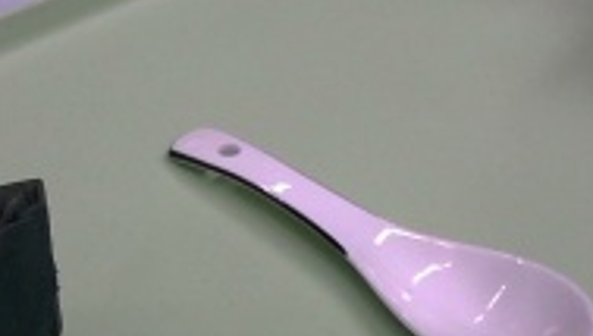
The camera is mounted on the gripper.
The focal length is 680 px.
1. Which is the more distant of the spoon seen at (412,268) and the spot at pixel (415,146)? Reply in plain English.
The spot at pixel (415,146) is the more distant one.
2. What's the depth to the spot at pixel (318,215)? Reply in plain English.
Approximately 198 mm.
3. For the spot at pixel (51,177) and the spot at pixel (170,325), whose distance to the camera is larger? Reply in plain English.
The spot at pixel (51,177) is more distant.
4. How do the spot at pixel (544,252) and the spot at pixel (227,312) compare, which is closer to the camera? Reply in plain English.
That's the spot at pixel (227,312).
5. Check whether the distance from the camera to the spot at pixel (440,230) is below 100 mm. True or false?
false
